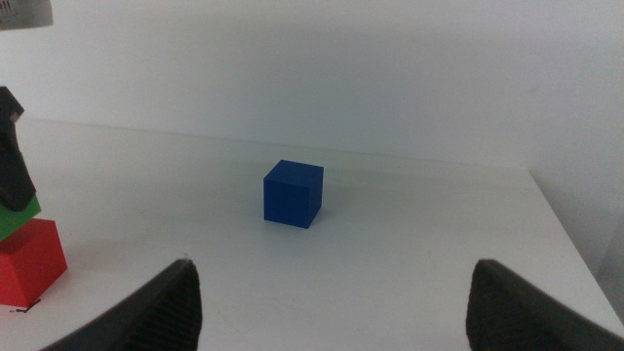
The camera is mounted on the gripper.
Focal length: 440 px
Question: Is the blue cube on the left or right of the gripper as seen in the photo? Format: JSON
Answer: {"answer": "left"}

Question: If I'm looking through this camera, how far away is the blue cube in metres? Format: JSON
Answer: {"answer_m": 0.447}

